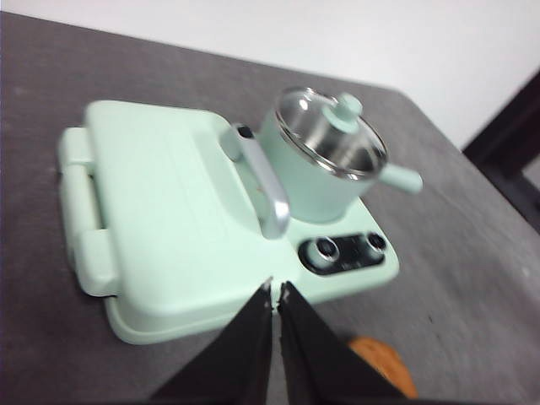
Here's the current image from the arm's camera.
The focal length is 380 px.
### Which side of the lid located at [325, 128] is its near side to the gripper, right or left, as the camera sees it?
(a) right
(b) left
b

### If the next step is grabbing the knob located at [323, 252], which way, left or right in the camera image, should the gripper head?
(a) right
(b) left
a

